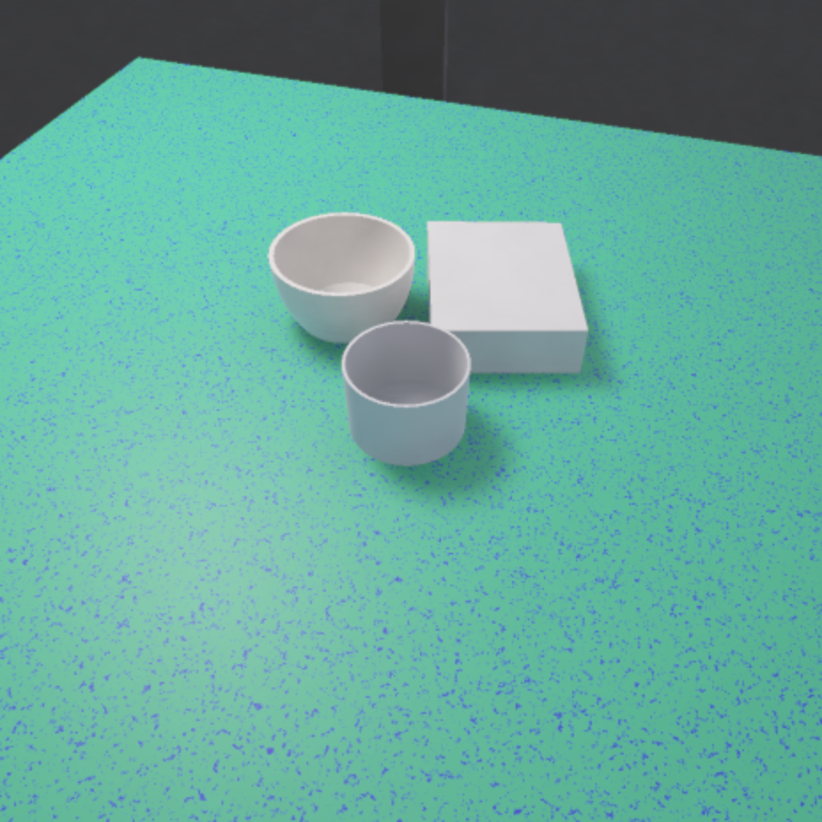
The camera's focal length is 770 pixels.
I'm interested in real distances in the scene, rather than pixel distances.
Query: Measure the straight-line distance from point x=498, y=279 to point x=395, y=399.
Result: 13.9 centimeters
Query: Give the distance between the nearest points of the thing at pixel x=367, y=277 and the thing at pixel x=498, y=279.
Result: 1.3 centimeters
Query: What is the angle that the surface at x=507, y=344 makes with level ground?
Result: 90 degrees
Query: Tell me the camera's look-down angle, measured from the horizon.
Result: 45 degrees
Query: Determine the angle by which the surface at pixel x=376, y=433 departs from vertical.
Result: 1 degree
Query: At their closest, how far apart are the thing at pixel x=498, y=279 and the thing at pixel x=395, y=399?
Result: 1.2 centimeters
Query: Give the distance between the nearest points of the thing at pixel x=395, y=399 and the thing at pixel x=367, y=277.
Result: 4.0 centimeters
